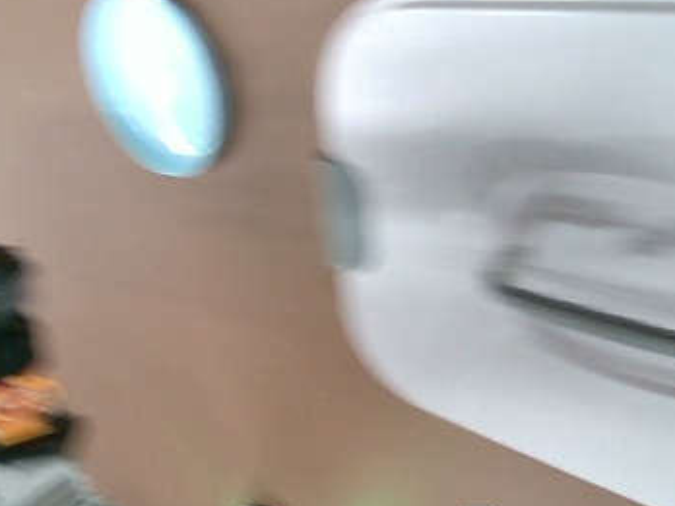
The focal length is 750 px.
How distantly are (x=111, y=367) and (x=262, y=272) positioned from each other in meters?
0.451

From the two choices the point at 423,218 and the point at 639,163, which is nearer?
the point at 639,163

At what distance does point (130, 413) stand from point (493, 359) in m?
0.842

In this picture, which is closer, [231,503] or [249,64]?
[249,64]

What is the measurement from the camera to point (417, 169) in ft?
1.187

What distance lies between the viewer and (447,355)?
0.402m

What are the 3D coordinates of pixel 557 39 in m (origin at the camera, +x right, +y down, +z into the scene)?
(0.083, -0.081, 0.290)

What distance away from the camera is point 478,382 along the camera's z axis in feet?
1.300

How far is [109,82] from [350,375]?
1.243ft

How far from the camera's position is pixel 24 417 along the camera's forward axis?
13.94 inches

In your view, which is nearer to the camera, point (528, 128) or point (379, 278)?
point (528, 128)

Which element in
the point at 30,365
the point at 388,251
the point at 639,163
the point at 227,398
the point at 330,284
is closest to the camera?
the point at 639,163

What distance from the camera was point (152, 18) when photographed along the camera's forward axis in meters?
0.667

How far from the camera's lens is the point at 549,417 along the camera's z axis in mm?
377

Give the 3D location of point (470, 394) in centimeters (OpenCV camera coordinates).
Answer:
(7.0, 7.5, 40.3)

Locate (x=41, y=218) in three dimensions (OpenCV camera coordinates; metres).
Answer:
(-0.410, -0.049, 1.016)

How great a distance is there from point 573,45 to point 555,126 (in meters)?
0.034

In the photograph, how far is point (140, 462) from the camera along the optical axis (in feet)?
3.838

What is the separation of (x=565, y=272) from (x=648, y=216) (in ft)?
0.151

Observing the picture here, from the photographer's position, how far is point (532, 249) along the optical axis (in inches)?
13.44

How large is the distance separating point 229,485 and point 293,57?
0.624 m

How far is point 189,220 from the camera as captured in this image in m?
0.785

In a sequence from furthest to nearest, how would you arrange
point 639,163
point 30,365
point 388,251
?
1. point 388,251
2. point 30,365
3. point 639,163
